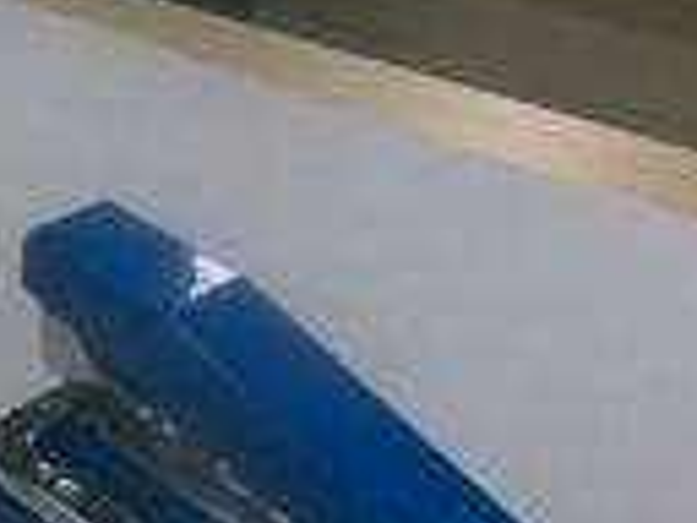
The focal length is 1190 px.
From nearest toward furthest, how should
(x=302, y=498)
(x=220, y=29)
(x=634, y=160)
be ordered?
(x=302, y=498) < (x=634, y=160) < (x=220, y=29)

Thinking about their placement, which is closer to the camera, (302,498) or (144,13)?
(302,498)

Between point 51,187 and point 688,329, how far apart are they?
194 mm

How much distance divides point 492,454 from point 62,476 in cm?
10.0

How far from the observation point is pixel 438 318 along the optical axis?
0.324 metres

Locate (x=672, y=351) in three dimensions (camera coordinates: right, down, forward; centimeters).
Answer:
(8.0, 2.4, 31.8)

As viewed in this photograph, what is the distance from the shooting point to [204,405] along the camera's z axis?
0.674 feet

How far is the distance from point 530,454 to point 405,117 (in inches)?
9.70

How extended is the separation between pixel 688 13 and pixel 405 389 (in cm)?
127.1

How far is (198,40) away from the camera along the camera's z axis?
56.1 centimetres

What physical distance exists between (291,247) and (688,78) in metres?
1.229

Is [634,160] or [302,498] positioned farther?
[634,160]

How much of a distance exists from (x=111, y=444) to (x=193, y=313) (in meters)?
0.036

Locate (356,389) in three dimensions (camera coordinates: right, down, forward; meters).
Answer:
(0.001, 0.022, 0.208)

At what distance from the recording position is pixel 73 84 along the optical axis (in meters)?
0.455

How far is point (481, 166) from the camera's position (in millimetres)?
409

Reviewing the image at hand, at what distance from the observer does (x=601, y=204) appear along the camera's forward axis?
0.390m

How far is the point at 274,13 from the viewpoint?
1.744m

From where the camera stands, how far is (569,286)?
0.344 m

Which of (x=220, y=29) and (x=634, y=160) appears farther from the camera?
(x=220, y=29)

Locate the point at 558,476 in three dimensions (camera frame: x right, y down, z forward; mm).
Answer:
(45, 48, 269)

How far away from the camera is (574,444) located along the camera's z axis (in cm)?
28.1

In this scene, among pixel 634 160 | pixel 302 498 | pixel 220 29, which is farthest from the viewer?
pixel 220 29
